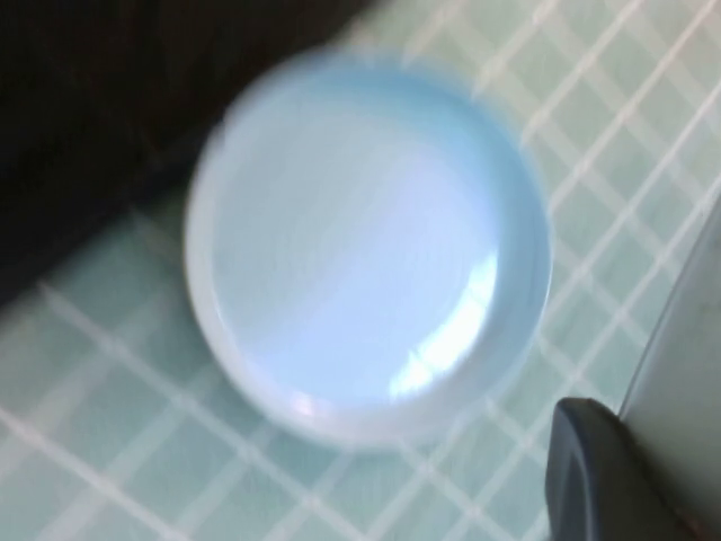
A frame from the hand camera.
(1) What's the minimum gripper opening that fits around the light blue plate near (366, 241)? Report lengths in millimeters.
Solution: 195
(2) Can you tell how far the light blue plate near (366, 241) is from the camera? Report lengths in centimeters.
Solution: 35.6
